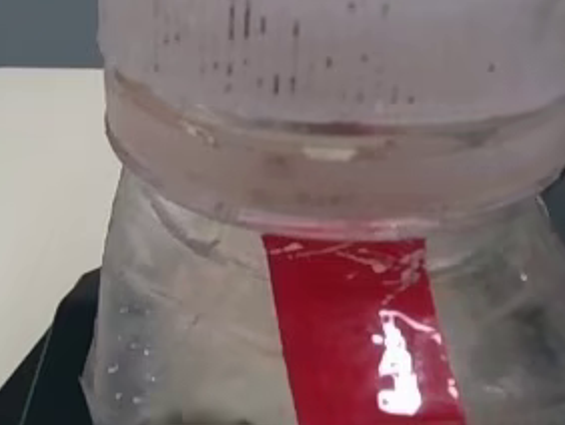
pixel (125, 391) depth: 0.061 metres
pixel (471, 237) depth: 0.061 metres
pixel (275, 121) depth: 0.055 metres
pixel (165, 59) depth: 0.057 metres
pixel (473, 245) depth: 0.061 metres
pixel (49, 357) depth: 0.070 metres
